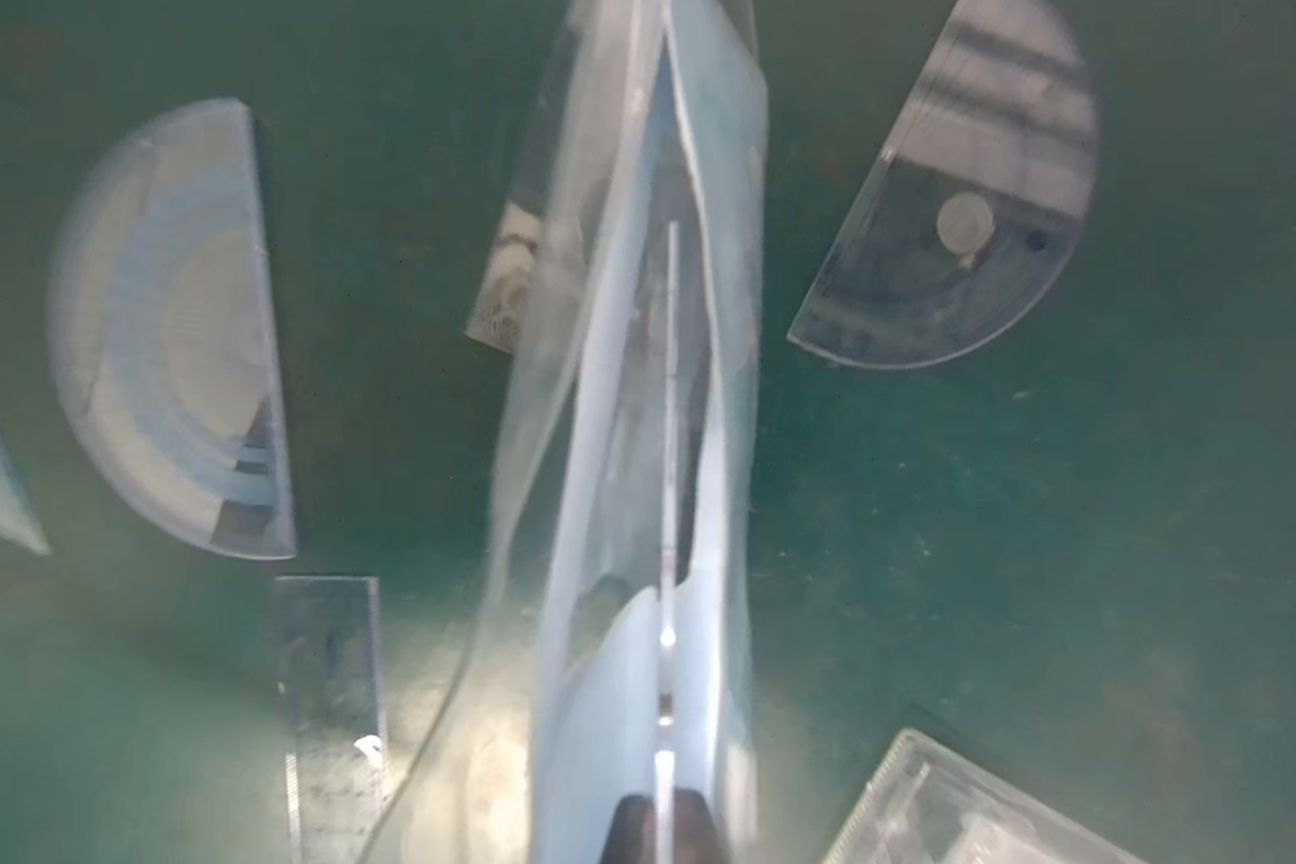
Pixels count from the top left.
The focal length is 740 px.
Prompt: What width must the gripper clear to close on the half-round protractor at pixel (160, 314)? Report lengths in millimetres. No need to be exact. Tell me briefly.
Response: The real width of the half-round protractor at pixel (160, 314) is roughly 60 mm.

